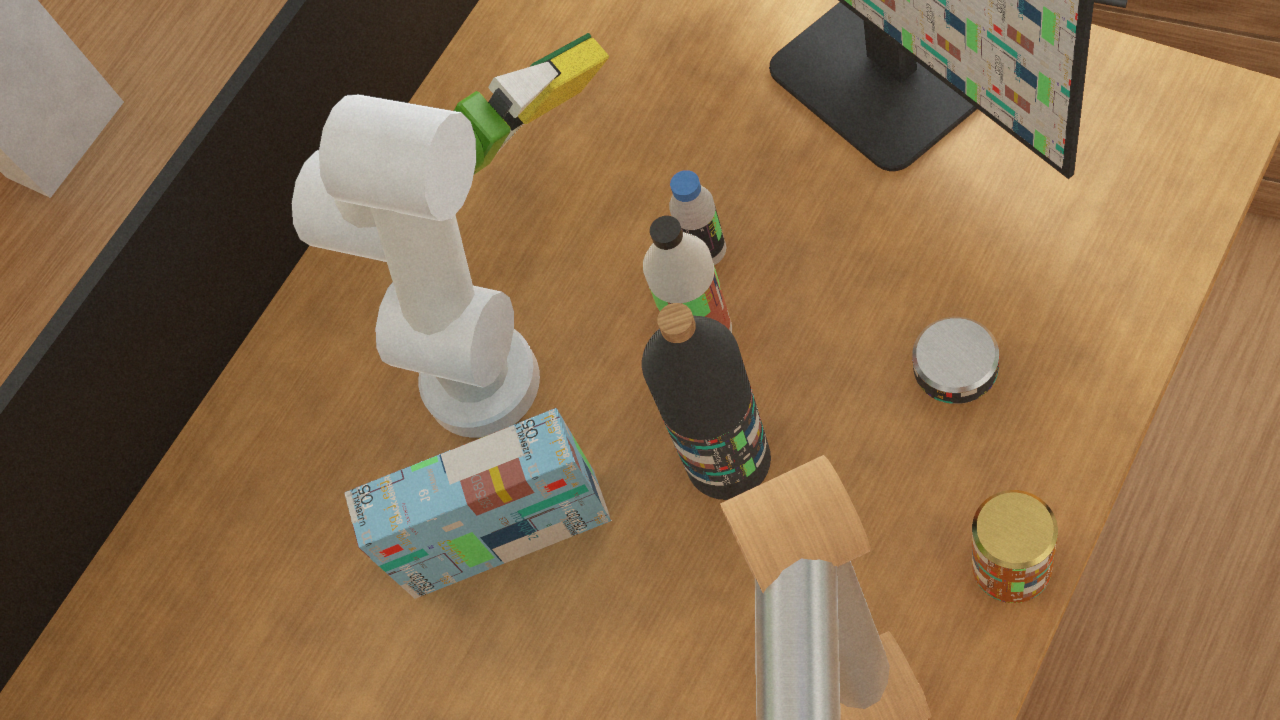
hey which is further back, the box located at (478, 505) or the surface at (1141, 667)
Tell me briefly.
Farther: the surface at (1141, 667)
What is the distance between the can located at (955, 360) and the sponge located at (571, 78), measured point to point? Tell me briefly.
Roughly 0.49 metres.
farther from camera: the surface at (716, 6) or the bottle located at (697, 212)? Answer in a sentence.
My answer is the surface at (716, 6).
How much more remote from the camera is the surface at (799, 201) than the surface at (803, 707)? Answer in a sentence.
It's 0.55 metres farther away.
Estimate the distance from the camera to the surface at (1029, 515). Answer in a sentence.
The camera is 1.31 metres from the surface at (1029, 515).
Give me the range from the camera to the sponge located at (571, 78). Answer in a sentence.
That's 1.56 metres.
